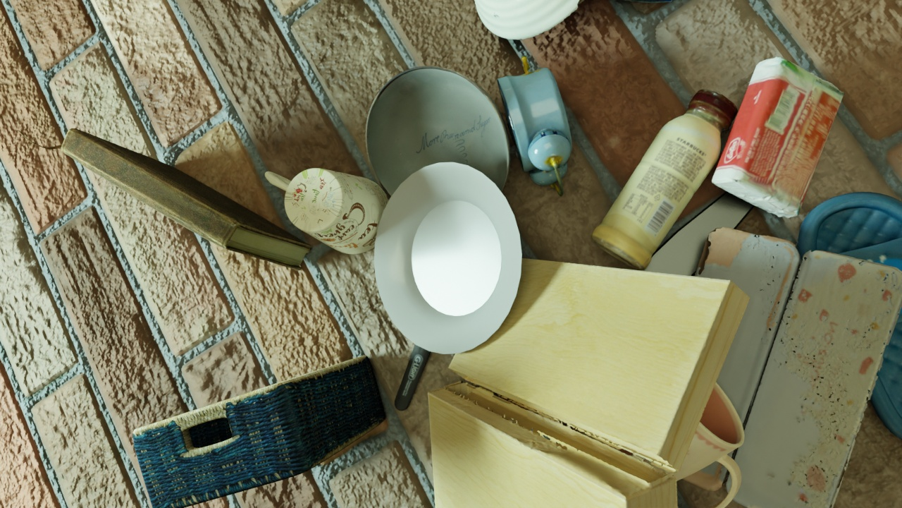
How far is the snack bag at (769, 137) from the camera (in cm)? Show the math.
Edge pixels: (805, 69), (751, 204)
True span ≈ 12.3 cm
Span in pixels = √((805 - 751)² + (204 - 69)²) = 145 px
Focal length ≈ 650 px
Distance = focal length × true span / span in pixels = 650 × 12.3 / 145 = 55.1 cm
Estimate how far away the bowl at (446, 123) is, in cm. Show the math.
Edge pixels: (365, 137), (508, 138)
True span ≈ 13.5 cm
Span in pixels = √((508 - 365)² + (138 - 137)²) = 143 px
Distance = focal length × true span / span in pixels = 650 × 13.5 / 143 = 61.4 cm
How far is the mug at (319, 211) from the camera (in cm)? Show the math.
Edge pixels: (264, 174), (383, 210)
True span ≈ 12.1 cm
Span in pixels = √((383 - 264)² + (210 - 174)²) = 124 px
Distance = focal length × true span / span in pixels = 650 × 12.1 / 124 = 63.4 cm
